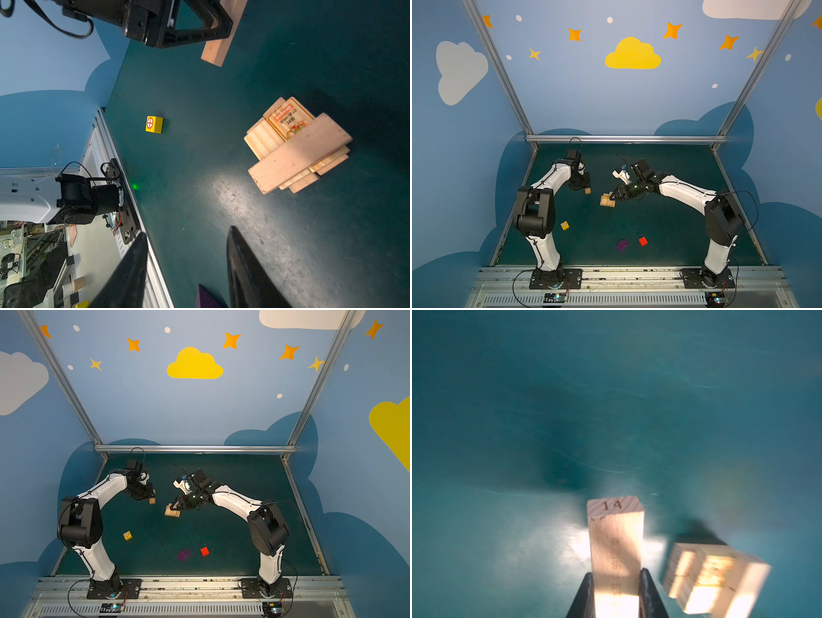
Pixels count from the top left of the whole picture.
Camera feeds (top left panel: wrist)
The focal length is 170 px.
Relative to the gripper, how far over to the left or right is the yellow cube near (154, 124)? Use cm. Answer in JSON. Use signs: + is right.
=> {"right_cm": -4.5}
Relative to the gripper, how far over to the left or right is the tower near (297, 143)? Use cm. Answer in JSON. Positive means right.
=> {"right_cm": 9.7}
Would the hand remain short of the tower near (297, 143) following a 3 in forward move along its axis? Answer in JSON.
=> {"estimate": false}
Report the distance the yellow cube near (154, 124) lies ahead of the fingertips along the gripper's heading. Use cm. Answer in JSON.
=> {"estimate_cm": 24.7}
